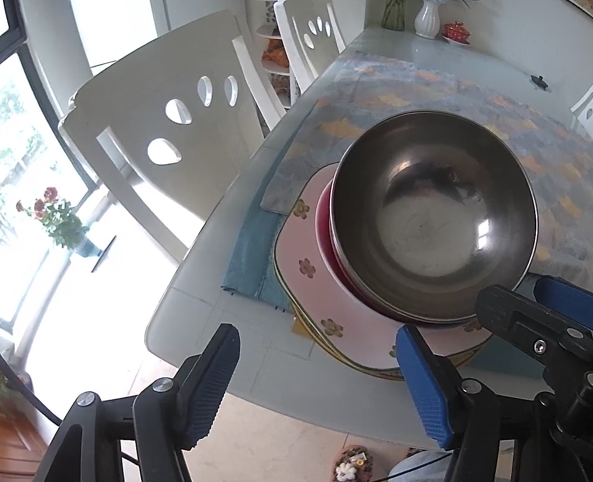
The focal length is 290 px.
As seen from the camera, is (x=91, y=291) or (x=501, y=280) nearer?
(x=501, y=280)

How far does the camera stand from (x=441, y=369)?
79mm

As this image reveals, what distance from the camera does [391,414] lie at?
0.605 feet

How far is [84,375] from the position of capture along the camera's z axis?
86.7 centimetres

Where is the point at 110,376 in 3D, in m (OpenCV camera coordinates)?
(-0.758, 0.526, 0.874)

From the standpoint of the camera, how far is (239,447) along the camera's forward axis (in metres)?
0.745

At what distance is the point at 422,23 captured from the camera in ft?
2.390

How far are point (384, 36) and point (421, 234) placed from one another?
900mm

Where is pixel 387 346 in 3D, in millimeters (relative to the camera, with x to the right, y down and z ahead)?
(59, 69, 170)

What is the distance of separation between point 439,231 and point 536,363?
0.625ft

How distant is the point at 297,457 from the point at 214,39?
1076mm

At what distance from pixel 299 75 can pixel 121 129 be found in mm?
464

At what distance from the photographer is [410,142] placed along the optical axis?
15.6cm

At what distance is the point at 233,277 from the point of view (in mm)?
257

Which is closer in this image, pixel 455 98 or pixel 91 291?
pixel 455 98

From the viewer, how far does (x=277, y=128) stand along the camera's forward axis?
388mm

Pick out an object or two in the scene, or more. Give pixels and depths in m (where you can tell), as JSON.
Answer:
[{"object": "blue placemat", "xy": [248, 256], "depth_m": 0.268}, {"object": "red bowl", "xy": [325, 237]}, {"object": "steel bowl", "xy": [435, 218], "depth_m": 0.162}, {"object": "table", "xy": [207, 312], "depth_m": 0.243}, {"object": "pink flowered plate", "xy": [313, 298], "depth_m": 0.190}]

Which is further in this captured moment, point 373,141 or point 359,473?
point 359,473
